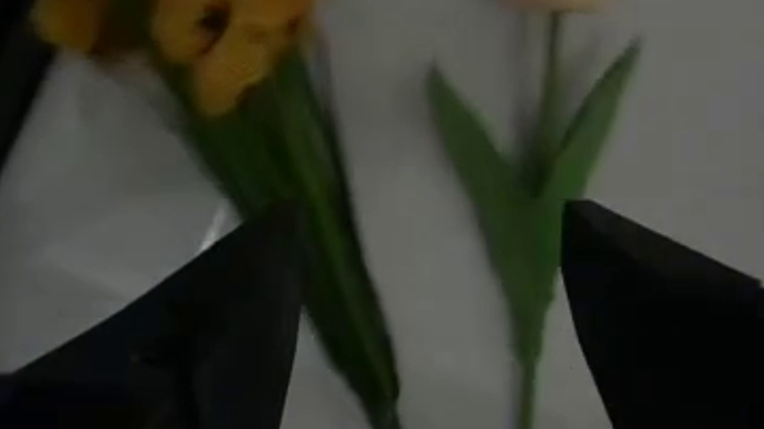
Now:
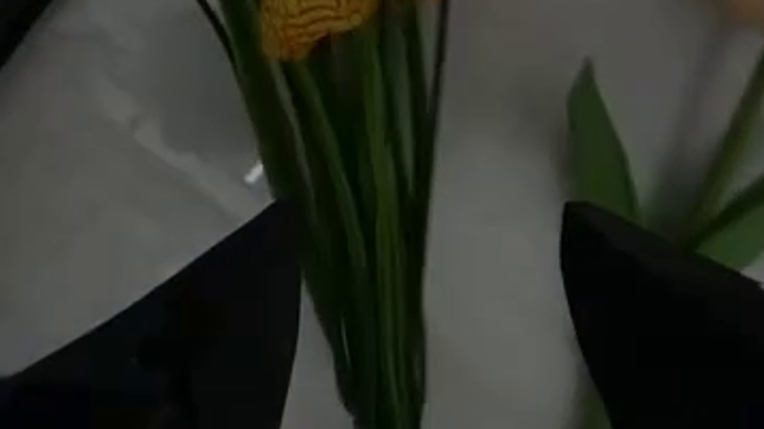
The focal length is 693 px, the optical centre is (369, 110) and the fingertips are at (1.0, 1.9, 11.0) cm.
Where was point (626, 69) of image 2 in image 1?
[463, 56]
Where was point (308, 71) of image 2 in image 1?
[238, 117]
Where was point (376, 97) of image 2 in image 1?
[290, 122]
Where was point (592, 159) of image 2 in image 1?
[456, 129]
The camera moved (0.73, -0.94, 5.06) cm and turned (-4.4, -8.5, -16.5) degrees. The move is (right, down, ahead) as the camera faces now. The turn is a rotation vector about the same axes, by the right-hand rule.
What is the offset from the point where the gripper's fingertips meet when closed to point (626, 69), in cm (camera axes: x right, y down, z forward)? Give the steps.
Same point in image 1: (463, 56)
Lens distortion: small
Corrected for the turn = (463, 56) rotated by (4.4, 8.5, 16.5) degrees = (590, 45)
Disparity in x = 590 - 626 = -36 px
Pixels from centre = 590 - 369 = 221 px
Depth = (focal length * move right - pixels from centre * move ahead) / disparity = (693 * 0.73 - 221 * 5.06) / (-36) = (505.89 - 1118.26) / (-36) = -612.37 / (-36) = 17.0 cm
Right of the camera = (x - centre x) * depth / focal length = (626 - 369) * 17.0 / 693 = 6.3 cm
Down from the camera = (y - centre y) * depth / focal length = (69 - 110) * 17.0 / 693 = -1.0 cm
Offset = (right, down, depth) - fingertips = (6.3, -1.0, 17.0) - (1.0, 1.9, 11.0) = (5.3, -2.9, 6.0) cm
Between the fingers? no
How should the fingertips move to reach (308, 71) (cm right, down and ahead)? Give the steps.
Same point in image 1: (238, 117)
Lens distortion: small
Corrected for the turn = (238, 117) rotated by (4.4, 8.5, 16.5) degrees = (352, 42)
Disparity in x = 352 - 308 = 44 px
Pixels from centre = 352 - 369 = -17 px
Depth = (focal length * move right - pixels from centre * move ahead) / disparity = (693 * 0.73 - (-17) * 5.06) / 44 = (505.89 - (-86.02)) / 44 = 591.91 / 44 = 13.5 cm
Right of the camera = (x - centre x) * depth / focal length = (308 - 369) * 13.5 / 693 = -1.2 cm
Down from the camera = (y - centre y) * depth / focal length = (71 - 110) * 13.5 / 693 = -0.8 cm
Offset = (right, down, depth) - fingertips = (-1.2, -0.8, 13.5) - (1.0, 1.9, 11.0) = (-2.2, -2.7, 2.5) cm
Between the fingers? no
